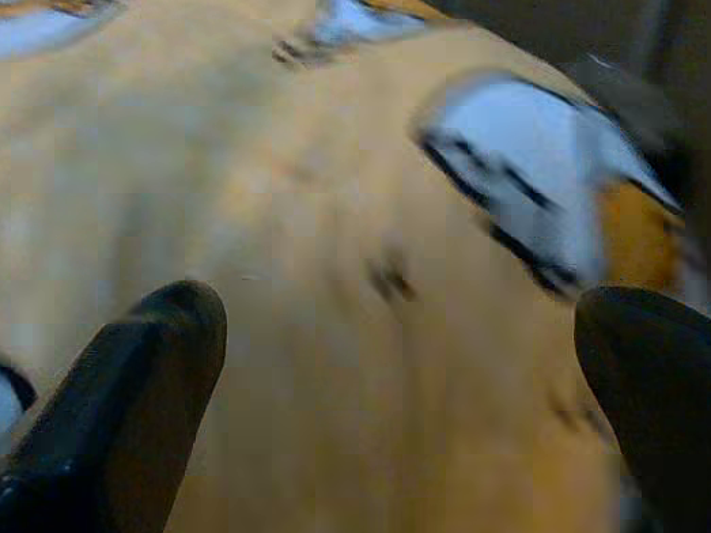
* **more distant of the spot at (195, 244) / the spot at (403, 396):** the spot at (403, 396)
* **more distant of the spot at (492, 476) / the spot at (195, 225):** the spot at (492, 476)
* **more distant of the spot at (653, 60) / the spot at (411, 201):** the spot at (653, 60)
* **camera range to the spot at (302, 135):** 250 mm
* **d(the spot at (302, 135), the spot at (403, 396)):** 130 mm
